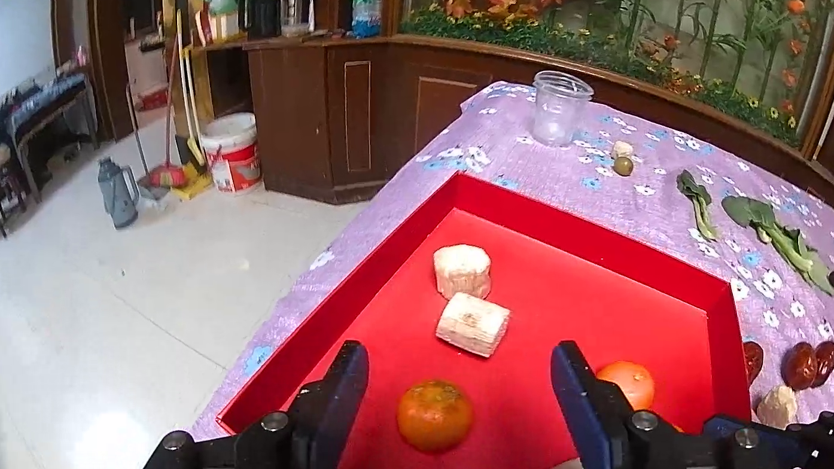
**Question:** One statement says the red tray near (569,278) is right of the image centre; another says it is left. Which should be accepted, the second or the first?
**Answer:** the first

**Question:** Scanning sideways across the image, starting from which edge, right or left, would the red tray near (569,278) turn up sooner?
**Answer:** right

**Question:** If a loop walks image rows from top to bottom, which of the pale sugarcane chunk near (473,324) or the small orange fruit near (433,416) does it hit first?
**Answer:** the pale sugarcane chunk

